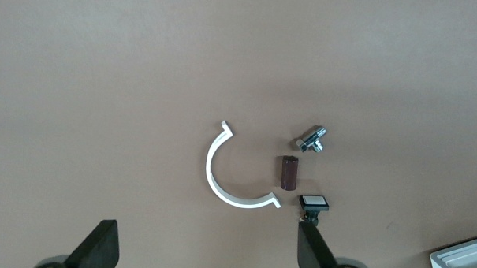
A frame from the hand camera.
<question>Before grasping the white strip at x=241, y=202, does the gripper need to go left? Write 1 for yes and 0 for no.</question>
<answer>0</answer>
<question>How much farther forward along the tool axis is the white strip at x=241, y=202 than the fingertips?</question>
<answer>0.421 meters</answer>
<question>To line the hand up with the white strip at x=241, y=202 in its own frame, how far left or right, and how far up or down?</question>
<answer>right: 0.038 meters, down: 0.130 meters</answer>
